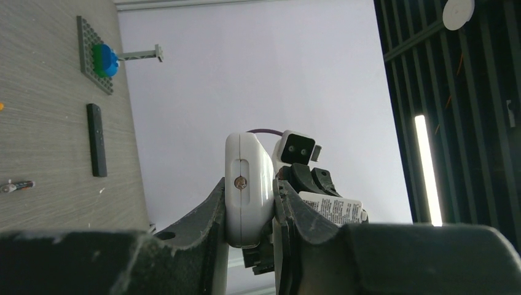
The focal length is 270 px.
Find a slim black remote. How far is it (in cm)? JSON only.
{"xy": [93, 109], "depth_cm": 53.7}
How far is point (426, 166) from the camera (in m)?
2.36
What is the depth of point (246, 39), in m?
0.93
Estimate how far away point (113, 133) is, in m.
0.66
